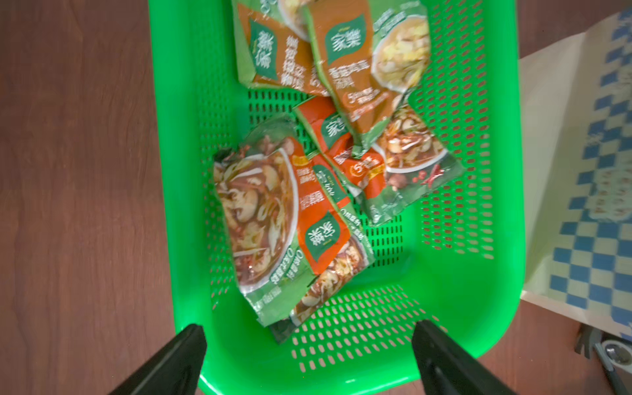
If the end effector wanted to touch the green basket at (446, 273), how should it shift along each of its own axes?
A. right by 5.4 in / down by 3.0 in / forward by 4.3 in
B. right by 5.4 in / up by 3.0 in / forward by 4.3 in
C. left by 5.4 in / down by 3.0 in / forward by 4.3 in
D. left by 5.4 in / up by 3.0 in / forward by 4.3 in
A
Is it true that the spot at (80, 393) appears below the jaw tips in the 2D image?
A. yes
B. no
A
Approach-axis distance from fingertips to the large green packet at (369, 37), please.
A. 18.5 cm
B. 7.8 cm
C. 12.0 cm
A
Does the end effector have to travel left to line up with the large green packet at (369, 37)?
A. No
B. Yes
A
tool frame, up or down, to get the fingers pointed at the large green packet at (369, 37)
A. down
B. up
B
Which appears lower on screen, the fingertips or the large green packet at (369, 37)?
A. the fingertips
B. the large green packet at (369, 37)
A
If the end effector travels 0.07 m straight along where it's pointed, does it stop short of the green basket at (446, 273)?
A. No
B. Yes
B
